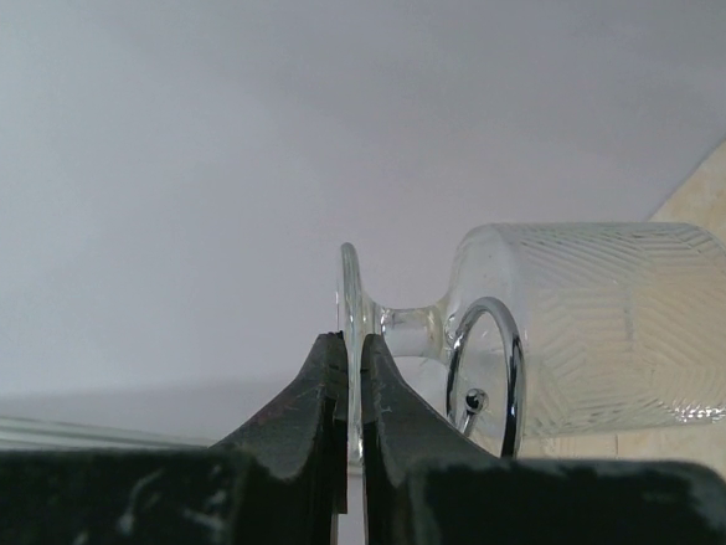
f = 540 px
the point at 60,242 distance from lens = 0.55 m
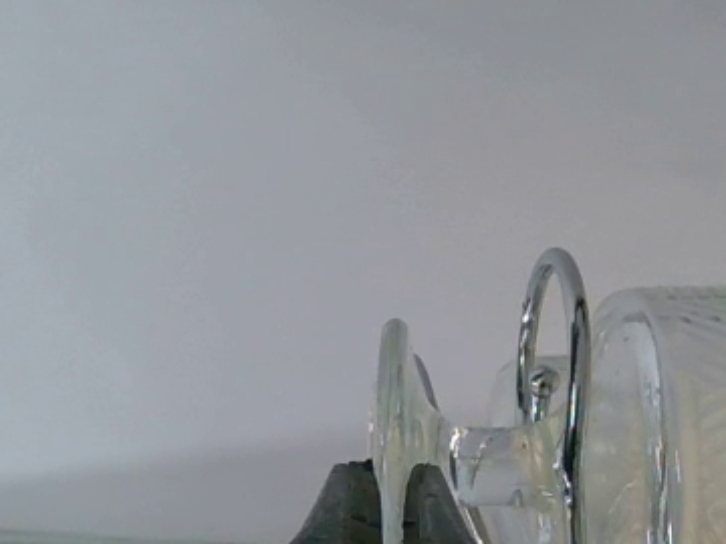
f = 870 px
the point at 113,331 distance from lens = 0.67 m
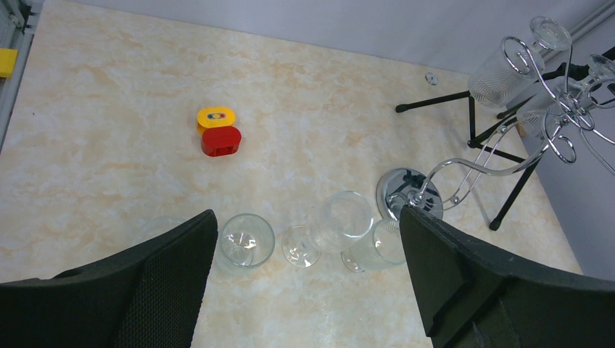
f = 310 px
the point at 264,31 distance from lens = 0.68 m
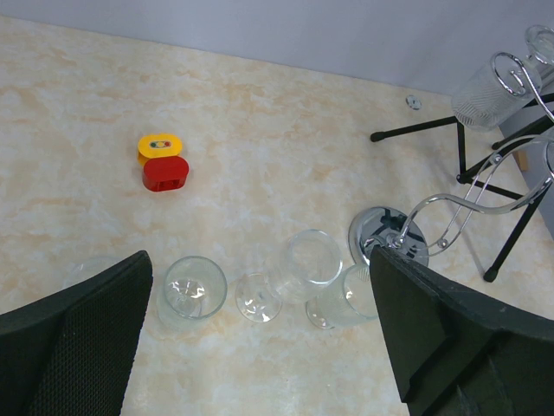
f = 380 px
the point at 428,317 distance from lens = 0.10 m
